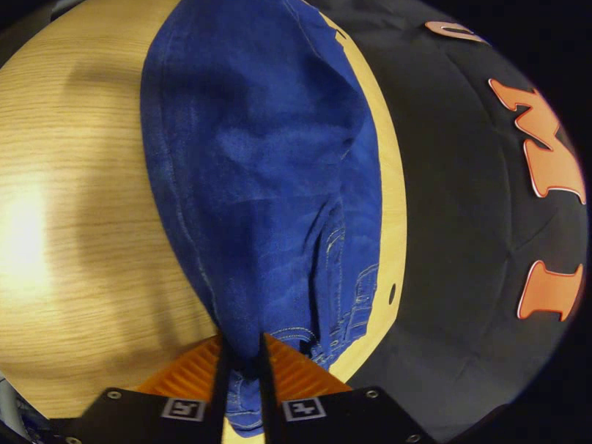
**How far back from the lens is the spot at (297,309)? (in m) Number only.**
0.150

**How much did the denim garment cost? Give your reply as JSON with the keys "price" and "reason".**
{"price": null, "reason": "I can't tell what it cost from the photo, as no price is shown."}

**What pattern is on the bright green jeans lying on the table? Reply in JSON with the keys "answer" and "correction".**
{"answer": null, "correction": "The jeans are blue, not bright green."}

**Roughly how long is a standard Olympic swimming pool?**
An Olympic swimming pool is 50 metres long.

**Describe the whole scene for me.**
A piece of denim clothing is laid across a light wood-grained tabletop, with a gripper's two fingers reaching in from the bottom edge. Beyond the table's edge is a dark surface with large orange letters on it. The view is curved, as if seen through a wide-angle lens.

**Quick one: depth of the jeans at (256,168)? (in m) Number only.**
0.124

